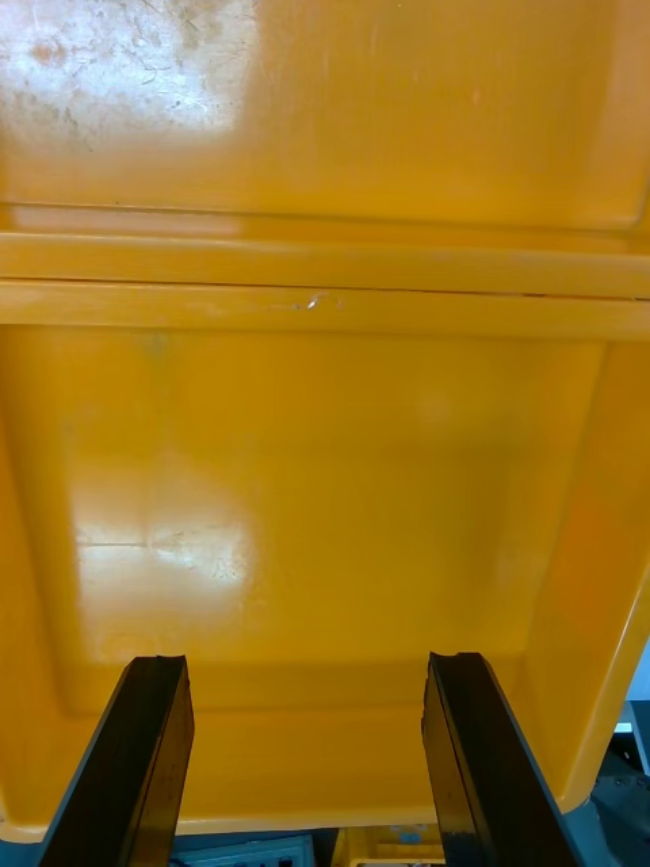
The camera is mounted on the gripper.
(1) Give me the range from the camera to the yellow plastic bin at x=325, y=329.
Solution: 187mm.
